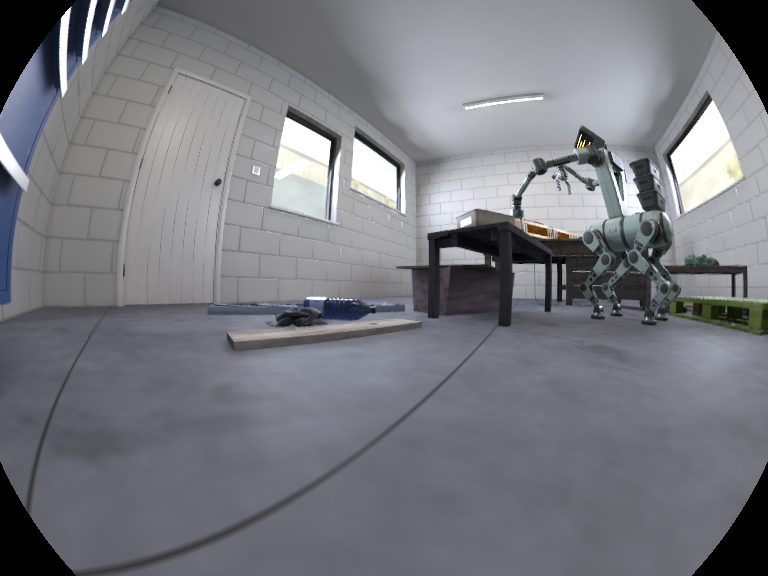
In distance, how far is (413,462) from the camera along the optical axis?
0.638ft

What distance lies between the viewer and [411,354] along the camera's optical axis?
0.592 m

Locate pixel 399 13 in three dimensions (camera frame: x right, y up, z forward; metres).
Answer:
(0.149, 2.644, 1.407)

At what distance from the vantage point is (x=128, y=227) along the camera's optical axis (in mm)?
1109

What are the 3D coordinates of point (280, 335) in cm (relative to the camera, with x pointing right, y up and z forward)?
(-28.0, -12.8, 64.0)

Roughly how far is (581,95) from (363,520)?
14.027 ft

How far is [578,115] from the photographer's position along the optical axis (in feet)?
7.846

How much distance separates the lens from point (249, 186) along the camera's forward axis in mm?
1989

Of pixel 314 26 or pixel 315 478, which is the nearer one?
pixel 315 478

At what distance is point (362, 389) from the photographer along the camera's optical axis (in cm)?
37.5

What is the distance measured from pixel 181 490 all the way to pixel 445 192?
5089mm

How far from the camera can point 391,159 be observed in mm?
4264

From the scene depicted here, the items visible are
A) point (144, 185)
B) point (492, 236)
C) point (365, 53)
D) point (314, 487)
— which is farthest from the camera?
point (365, 53)

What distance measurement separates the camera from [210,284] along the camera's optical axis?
1.741 metres

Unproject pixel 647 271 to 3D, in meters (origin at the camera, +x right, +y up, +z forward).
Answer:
(1.259, 0.079, 0.742)

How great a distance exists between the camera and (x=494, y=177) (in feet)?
13.292

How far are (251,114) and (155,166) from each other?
110.7cm

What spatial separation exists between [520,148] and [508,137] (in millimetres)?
421

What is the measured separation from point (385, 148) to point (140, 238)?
12.633 feet

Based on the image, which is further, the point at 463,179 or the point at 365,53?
the point at 463,179

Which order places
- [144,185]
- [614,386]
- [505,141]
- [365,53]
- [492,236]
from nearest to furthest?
[614,386], [492,236], [144,185], [365,53], [505,141]

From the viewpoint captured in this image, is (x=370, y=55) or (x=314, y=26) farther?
(x=370, y=55)

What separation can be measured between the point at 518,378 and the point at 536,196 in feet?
14.471
